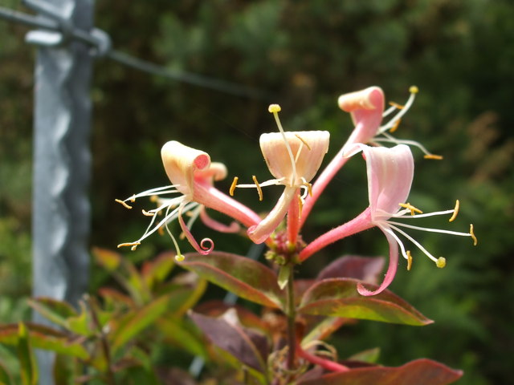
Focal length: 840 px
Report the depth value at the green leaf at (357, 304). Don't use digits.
fourteen centimetres

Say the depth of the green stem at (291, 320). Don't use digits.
fourteen centimetres

